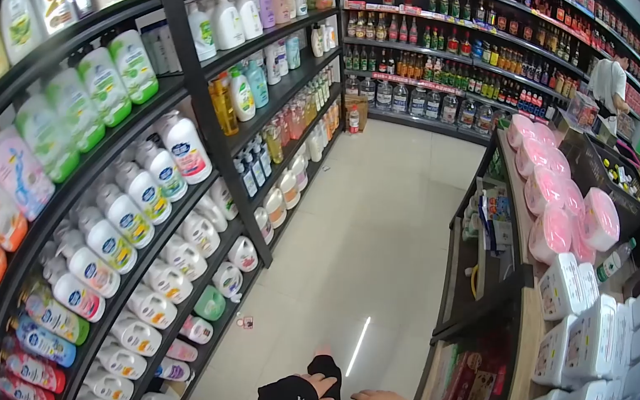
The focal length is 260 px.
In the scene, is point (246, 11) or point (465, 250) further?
point (465, 250)

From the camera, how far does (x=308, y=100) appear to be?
4.804 feet

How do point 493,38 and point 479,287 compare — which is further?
point 493,38

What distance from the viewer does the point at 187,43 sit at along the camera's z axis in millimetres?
560

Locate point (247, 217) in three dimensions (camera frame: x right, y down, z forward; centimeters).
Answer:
(-33.4, 8.0, 114.2)

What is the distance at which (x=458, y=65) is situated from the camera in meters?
1.686

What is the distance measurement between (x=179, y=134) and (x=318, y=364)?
110.8 centimetres

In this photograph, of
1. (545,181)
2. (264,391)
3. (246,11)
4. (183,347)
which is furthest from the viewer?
(183,347)

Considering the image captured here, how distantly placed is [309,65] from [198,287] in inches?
55.26

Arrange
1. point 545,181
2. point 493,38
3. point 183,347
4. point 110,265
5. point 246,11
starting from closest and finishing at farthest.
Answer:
1. point 110,265
2. point 545,181
3. point 246,11
4. point 183,347
5. point 493,38

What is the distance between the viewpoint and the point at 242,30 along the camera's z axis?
0.787m

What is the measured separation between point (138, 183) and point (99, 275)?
0.951ft

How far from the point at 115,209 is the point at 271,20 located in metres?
1.052

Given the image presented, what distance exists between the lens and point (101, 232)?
475 mm

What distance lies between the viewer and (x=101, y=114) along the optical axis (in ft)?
1.386

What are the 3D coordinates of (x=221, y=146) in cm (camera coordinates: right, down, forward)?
(-34.5, -18.8, 83.4)

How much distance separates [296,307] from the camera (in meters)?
1.315

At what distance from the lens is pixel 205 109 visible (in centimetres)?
71.5

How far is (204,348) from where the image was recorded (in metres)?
1.013

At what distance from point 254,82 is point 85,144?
76.2cm

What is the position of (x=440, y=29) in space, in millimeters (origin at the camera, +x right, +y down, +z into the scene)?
(1027, -1401, 1593)

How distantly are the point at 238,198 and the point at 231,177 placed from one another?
0.120 m
